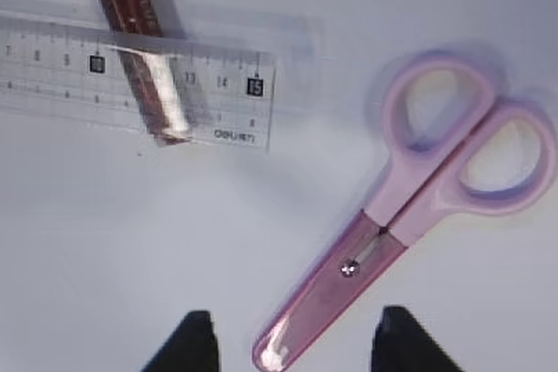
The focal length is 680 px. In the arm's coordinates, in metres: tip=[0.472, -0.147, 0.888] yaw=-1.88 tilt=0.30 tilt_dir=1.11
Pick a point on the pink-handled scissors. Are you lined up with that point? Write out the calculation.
Pink-handled scissors: pixel (418, 205)
Going straight down, the gripper lands at: (374, 155)
Error right in the image ≈ 0.014 m
Error up in the image ≈ -0.012 m
Image right, in the arm's axes = (cos(yaw), sin(yaw)) = (cos(-1.88), sin(-1.88)) = (-0.304, -0.953)
Image up, in the arm's axes = (-sin(yaw), cos(yaw)) = (0.953, -0.304)
Move = error right · image right + error up · image up = 0.014 · (-0.304, -0.953) + (-0.012) · (0.953, -0.304) = (-0.016, -0.010) m
Goal = tip + move = (0.472, -0.147) + (-0.016, -0.010) = (0.456, -0.157) m
Distance to move = √((-0.016)² + (-0.010)²) = 0.019 m
Lined up (within 0.02 m)? 0.019 < 0.02, so yes
